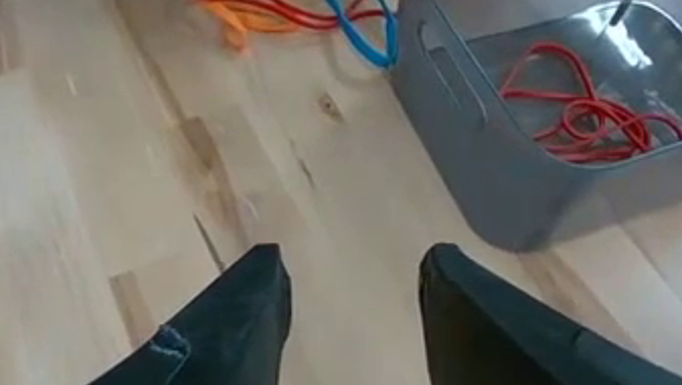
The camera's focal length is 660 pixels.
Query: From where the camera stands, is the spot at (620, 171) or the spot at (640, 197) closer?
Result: the spot at (620, 171)
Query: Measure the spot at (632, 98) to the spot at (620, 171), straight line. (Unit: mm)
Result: 136 millimeters
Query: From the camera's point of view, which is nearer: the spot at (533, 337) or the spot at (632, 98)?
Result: the spot at (533, 337)
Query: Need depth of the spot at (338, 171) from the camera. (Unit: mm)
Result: 313 millimeters
